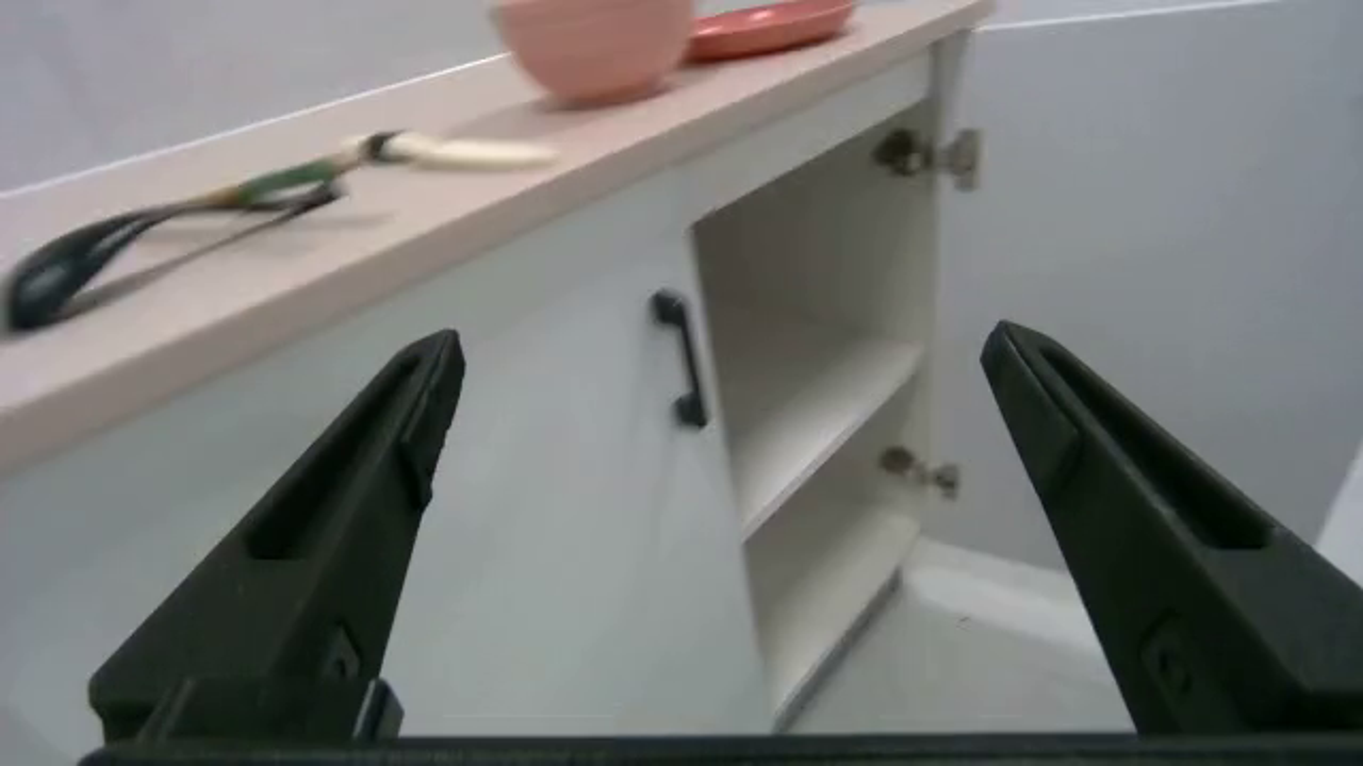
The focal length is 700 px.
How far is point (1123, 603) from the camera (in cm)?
9.3
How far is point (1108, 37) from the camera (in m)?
0.595
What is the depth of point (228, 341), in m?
0.285
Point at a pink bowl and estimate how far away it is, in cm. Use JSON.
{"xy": [599, 50], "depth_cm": 47.0}
